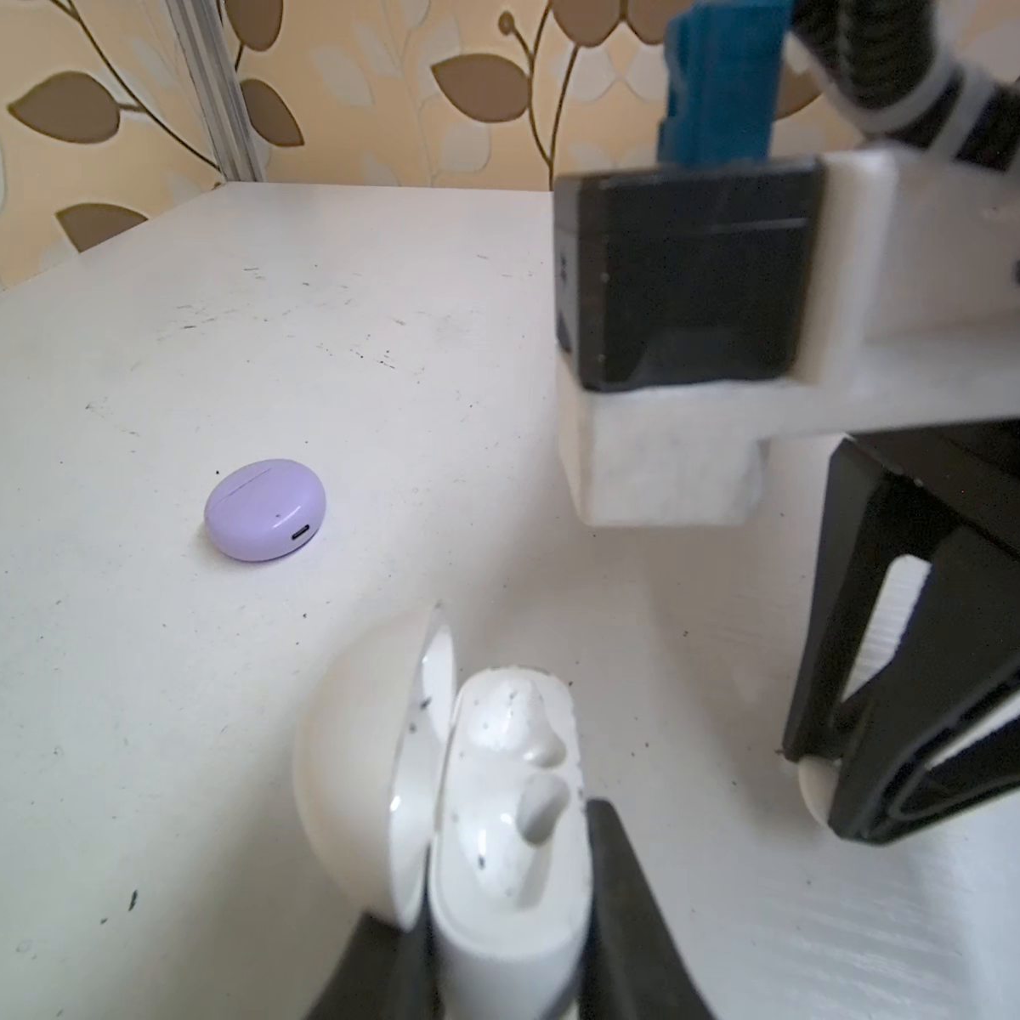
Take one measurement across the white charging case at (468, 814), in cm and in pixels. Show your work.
True size ~ 3.5 cm
Edge pixels: (306, 831), (583, 802)
Apparent size = sqrt((583 - 306)**2 + (831 - 802)**2) = 279 px
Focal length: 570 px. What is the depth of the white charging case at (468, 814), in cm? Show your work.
Distance = focal length * true size / apparent size = 570 * 3.5 / 279 = 7.2 cm
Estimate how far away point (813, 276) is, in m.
0.083
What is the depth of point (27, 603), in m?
0.232
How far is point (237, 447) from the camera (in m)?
0.301
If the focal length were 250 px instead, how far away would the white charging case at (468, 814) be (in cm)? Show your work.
Distance = focal length * true size / apparent size = 250 * 3.5 / 279 = 3.1 cm
